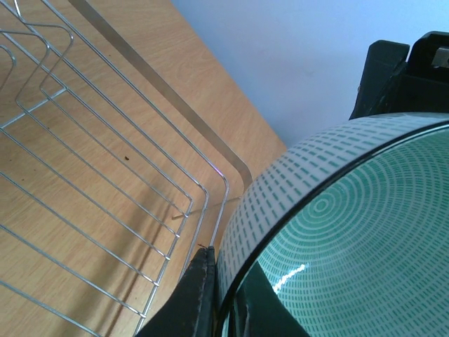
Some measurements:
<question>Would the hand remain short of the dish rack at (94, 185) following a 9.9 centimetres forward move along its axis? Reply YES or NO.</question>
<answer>YES</answer>
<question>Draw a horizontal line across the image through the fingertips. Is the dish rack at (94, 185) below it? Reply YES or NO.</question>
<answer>NO.</answer>
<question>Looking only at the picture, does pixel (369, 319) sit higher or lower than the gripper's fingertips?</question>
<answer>Pixel (369, 319) is lower in the picture.</answer>
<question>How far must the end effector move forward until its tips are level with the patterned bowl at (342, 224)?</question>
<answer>I'd say 3.8 centimetres.</answer>
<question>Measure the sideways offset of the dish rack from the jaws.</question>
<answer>Just about 14.0 centimetres left.</answer>
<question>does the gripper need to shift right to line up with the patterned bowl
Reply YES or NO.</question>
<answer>YES</answer>
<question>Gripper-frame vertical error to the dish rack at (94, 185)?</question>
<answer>Go 7.4 centimetres down.</answer>
